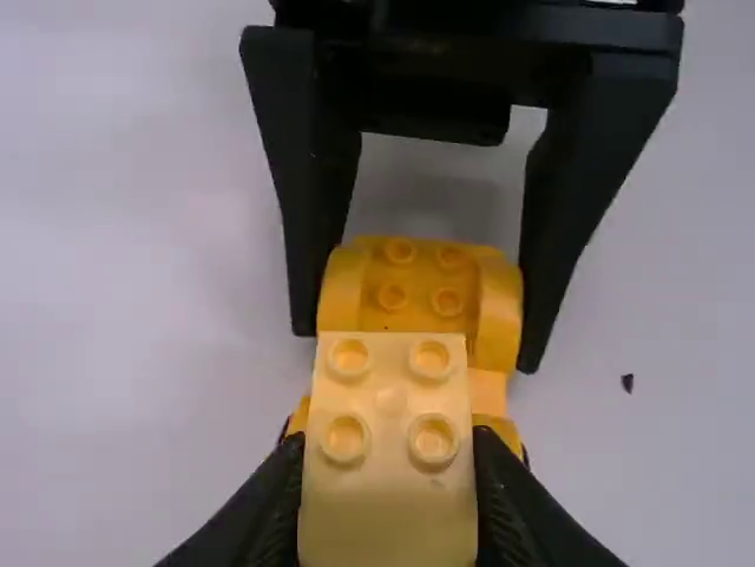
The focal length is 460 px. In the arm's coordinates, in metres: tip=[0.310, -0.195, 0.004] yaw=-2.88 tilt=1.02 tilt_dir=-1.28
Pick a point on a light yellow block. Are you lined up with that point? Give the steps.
Light yellow block: at (392, 397)
Going straight down, the gripper lands at: (389, 455)
Gap right in the image ≈ 0.001 m
Gap up in the image ≈ 0.009 m
Image right, in the arm's axes = (cos(yaw), sin(yaw)) = (cos(-2.88), sin(-2.88)) = (-0.966, -0.259)
Image up, in the arm's axes = (-sin(yaw), cos(yaw)) = (0.259, -0.966)
Move = gap right · image right + gap up · image up = 0.001 · (-0.966, -0.259) + 0.009 · (0.259, -0.966) = (0.001, -0.009) m
Goal = tip + move = (0.310, -0.195) + (0.001, -0.009) = (0.311, -0.204) m
Length of the move = √(0.001² + (-0.009)²) = 0.009 m
Lined up (within 0.02 m)? 0.009 < 0.02, so yes
